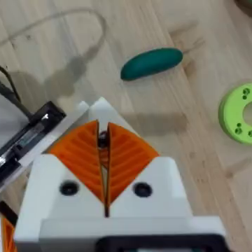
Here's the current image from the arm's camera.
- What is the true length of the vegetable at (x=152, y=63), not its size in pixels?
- Approximately 9 cm.
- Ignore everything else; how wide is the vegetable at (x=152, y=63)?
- Approximately 3 cm.
